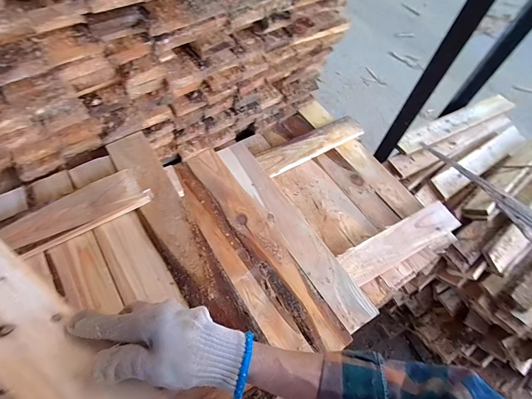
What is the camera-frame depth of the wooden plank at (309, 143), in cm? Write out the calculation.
Edges: (261, 167), (358, 123)
Physical size across the line of sight ≈ 28.1 cm
Apparent size = sqrt((358 - 261)^2 + (167 - 123)^2) = 107 px
Focal length ≈ 300 px
Depth = focal length * physical size / apparent size = 300 * 28.1 / 107 = 78.8 cm
